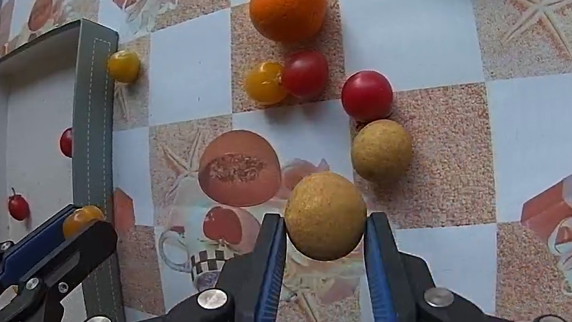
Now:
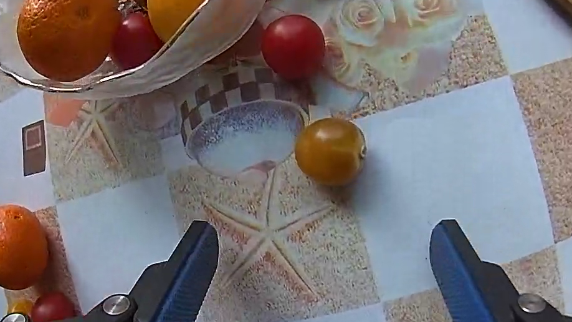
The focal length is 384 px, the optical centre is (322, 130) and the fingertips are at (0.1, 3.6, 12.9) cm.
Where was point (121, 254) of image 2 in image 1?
[409, 15]
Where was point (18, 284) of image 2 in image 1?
[293, 36]
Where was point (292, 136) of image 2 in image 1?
out of view
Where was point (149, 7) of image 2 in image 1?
out of view
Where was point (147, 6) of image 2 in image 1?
out of view
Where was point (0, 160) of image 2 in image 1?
out of view
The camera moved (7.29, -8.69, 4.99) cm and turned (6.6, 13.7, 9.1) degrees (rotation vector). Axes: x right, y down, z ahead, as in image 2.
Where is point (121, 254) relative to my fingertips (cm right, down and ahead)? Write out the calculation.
Same point in image 1: (409, 15)
Lens distortion: too large to triangulate
Depth ≈ 13.4 cm
Right of the camera ≈ -8.1 cm
Down from the camera ≈ 5.0 cm
From the fingertips = (right, down, depth) − fingertips = (-8.1, 5.0, 13.4) − (0.1, 3.6, 12.9) = (-8.2, 1.4, 0.5) cm
Between the fingers? no
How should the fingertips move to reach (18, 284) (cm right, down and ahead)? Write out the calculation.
Same point in image 1: (293, 36)
Lens distortion: too large to triangulate
Depth ≈ 11.6 cm
Right of the camera ≈ -13.1 cm
Down from the camera ≈ 6.6 cm
From the fingertips = (right, down, depth) − fingertips = (-13.1, 6.6, 11.6) − (0.1, 3.6, 12.9) = (-13.2, 3.0, -1.3) cm
Between the fingers? no
